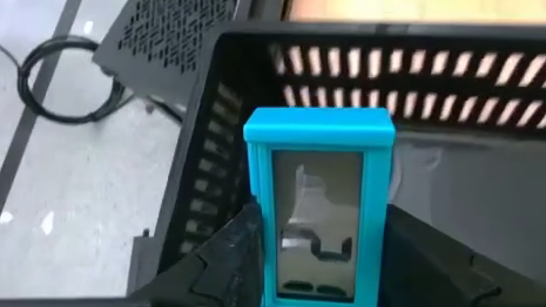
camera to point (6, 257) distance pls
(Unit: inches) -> 46.9
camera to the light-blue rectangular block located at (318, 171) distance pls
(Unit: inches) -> 3.6
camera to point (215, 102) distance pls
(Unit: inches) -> 5.1
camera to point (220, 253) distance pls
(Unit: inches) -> 3.0
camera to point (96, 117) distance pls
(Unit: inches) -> 48.5
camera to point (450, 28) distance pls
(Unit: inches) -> 4.3
